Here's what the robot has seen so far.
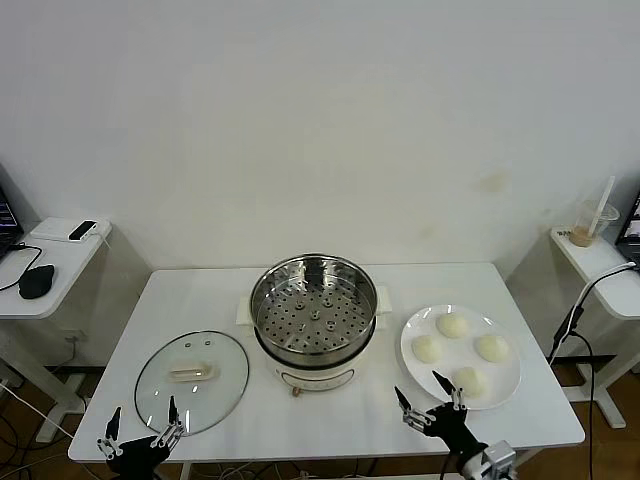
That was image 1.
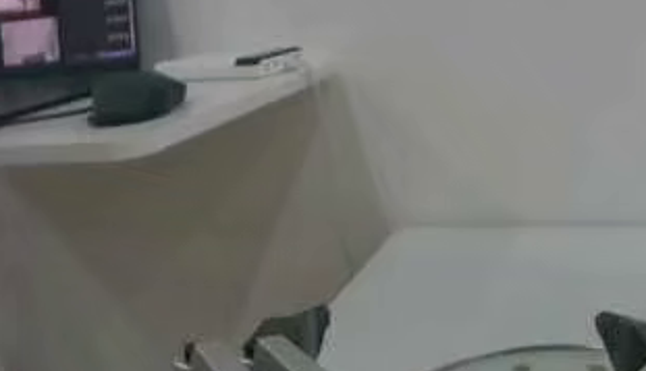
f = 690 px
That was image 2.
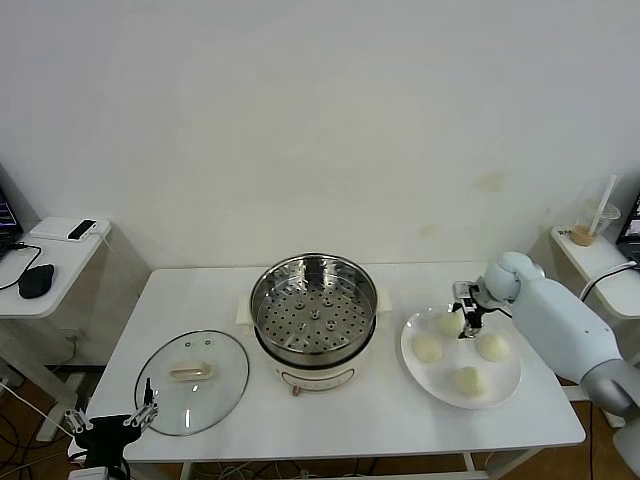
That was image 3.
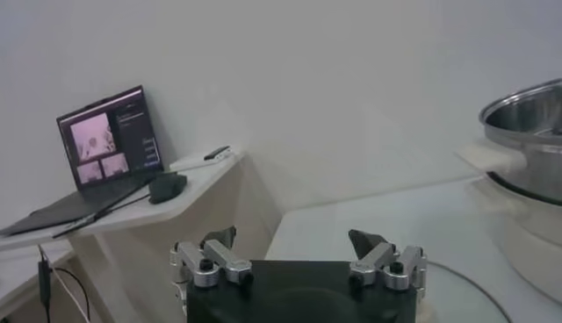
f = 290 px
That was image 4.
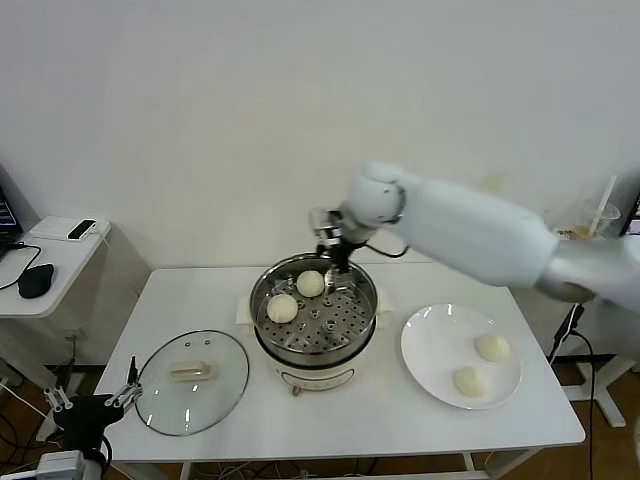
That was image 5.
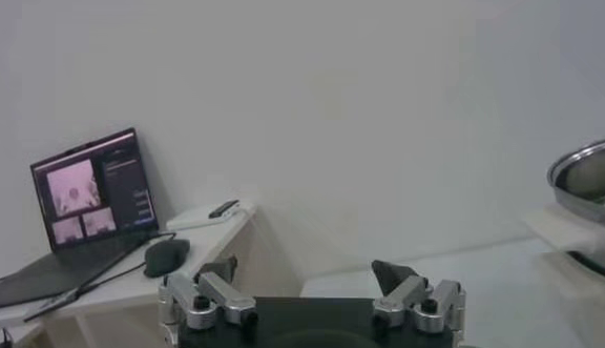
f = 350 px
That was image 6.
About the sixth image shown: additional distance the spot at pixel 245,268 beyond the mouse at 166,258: 300 millimeters
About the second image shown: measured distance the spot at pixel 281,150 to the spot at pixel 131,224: 279 millimeters
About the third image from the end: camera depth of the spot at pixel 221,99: 780 millimeters
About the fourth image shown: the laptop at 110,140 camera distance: 879 millimeters
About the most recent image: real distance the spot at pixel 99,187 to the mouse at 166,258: 445 millimeters
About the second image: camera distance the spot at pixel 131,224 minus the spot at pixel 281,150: 145 millimeters
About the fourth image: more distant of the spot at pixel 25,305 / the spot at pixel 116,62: the spot at pixel 25,305
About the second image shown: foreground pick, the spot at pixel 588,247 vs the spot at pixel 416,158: the spot at pixel 588,247
